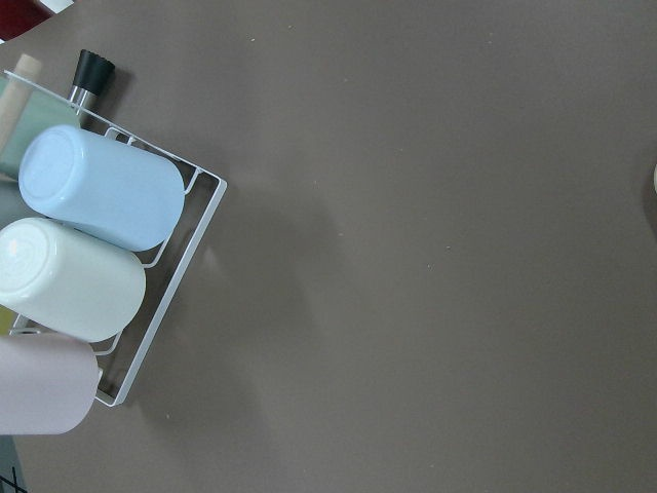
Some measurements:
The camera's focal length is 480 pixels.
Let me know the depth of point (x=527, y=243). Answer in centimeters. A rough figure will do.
38 centimeters
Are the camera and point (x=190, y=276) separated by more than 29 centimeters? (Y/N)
Y
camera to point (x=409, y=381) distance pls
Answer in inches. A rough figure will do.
15 inches
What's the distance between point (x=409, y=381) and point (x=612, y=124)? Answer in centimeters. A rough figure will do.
26 centimeters
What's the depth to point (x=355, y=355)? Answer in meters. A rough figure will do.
0.40 meters
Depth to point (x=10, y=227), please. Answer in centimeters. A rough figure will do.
29 centimeters
